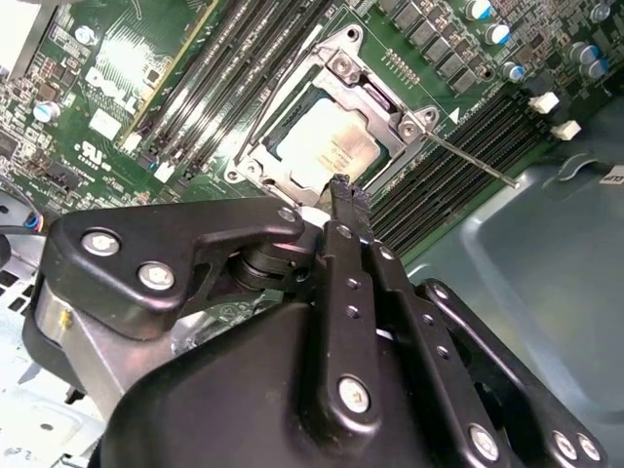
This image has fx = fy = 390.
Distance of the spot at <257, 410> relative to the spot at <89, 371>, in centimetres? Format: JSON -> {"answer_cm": 3}
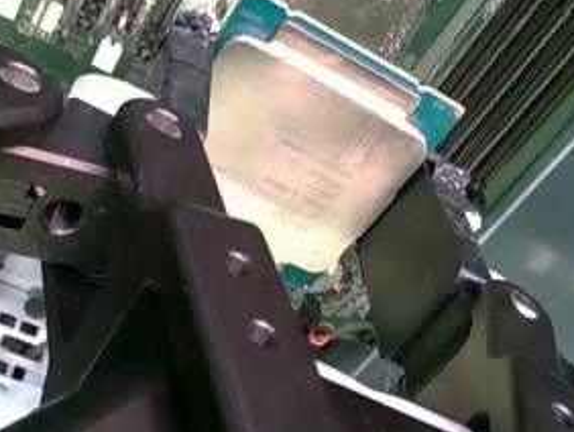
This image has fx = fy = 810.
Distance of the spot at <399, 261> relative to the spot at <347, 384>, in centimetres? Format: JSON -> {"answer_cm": 6}
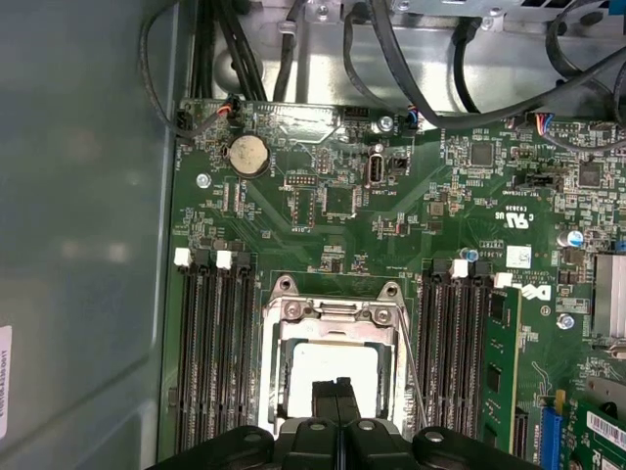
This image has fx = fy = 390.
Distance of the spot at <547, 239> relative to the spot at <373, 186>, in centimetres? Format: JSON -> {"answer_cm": 10}
